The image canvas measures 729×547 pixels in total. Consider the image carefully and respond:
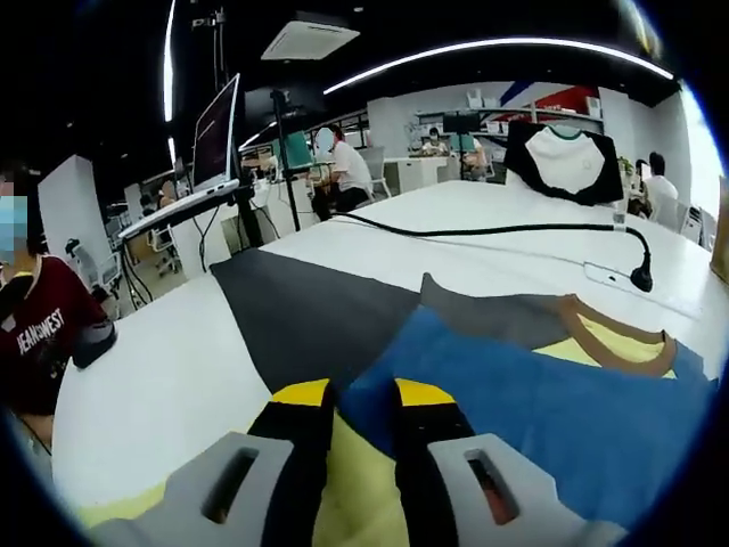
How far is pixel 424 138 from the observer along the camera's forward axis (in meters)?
4.975

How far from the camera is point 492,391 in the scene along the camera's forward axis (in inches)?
4.02

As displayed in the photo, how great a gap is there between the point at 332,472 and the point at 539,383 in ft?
0.385

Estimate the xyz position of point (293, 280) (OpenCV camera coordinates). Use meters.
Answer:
(-0.076, 0.009, 0.256)

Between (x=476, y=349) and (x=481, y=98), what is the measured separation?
18.020ft

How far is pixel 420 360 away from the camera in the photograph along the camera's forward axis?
124mm

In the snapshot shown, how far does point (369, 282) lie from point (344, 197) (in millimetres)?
1944

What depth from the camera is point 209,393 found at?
12.5 cm

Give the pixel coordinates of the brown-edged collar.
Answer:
[609,331]

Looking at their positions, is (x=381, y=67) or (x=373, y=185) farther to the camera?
(x=381, y=67)

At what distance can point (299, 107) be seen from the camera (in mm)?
1427

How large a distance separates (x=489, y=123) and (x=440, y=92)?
1.449m

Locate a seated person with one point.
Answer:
(40, 325)

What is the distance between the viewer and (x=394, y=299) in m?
0.201

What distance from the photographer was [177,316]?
0.716 ft

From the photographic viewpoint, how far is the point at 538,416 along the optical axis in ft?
0.262

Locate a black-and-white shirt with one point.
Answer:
(564, 160)

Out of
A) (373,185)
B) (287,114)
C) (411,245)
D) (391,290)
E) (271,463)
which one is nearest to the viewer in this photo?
(271,463)

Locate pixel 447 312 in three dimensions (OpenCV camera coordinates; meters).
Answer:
(0.062, 0.030, 0.166)

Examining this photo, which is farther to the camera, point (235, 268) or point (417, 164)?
point (417, 164)
